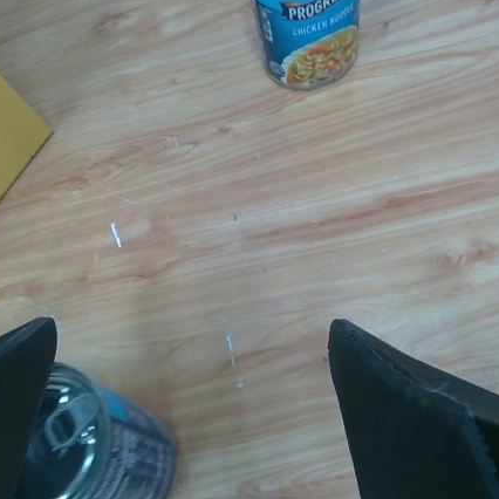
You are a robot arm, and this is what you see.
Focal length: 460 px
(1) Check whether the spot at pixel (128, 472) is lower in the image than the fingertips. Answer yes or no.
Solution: yes
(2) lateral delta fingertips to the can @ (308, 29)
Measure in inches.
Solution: right 3.2 inches
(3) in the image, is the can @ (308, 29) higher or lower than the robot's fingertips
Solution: higher
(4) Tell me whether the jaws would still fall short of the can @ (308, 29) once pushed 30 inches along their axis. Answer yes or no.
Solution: no
